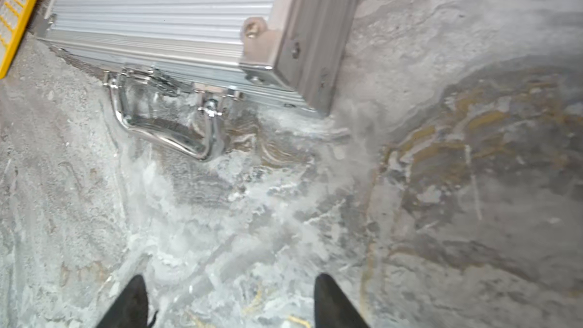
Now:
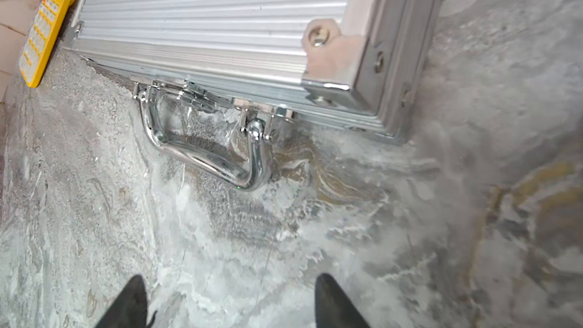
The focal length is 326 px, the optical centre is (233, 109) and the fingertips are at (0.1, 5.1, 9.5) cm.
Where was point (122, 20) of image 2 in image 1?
[94, 14]
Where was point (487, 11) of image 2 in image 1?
[387, 14]
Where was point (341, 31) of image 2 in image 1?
[267, 26]
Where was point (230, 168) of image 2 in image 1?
[191, 144]
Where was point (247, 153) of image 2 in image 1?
[205, 130]
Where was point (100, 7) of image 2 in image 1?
[72, 1]
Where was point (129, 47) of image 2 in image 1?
[100, 37]
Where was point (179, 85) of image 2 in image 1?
[146, 72]
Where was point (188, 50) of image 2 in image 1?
[154, 41]
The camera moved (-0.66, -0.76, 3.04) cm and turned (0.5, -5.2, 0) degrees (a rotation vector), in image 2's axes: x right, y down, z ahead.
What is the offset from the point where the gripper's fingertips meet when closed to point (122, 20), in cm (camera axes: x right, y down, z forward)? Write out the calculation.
Same point in image 1: (94, 14)
Lens distortion: small
Corrected for the turn = (94, 14) rotated by (-0.5, 5.2, 0) degrees = (128, 20)
Shift in x = 128 - 122 = 6 px, too small to triangulate
Depth ~ 18.3 cm
Right of the camera ~ -6.2 cm
Down from the camera ~ -4.6 cm
From the fingertips = (right, down, depth) - fingertips = (-6.2, -4.6, 18.3) - (0.1, 5.1, 9.5) = (-6.3, -9.7, 8.8) cm
Would closing now pinch that exact spot? no
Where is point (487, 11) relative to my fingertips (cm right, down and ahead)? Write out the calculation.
Same point in image 1: (387, 14)
Lens distortion: small
Corrected for the turn = (387, 14) rotated by (-0.5, 5.2, 0) degrees = (424, 12)
Shift in x = 424 - 487 = -63 px
Pixels from centre = 424 - 233 = 191 px
Depth = (focal length * move right - pixels from centre * move ahead) / shift = (326 * (-0.66) - 191 * 3.04) / (-63) = (-215.16 - 580.64) / (-63) = -795.8 / (-63) = 12.6 cm
Right of the camera ~ 9.9 cm
Down from the camera ~ -3.5 cm
From the fingertips = (right, down, depth) - fingertips = (9.9, -3.5, 12.6) - (0.1, 5.1, 9.5) = (9.8, -8.6, 3.1) cm
Would closing now pinch that exact spot? no
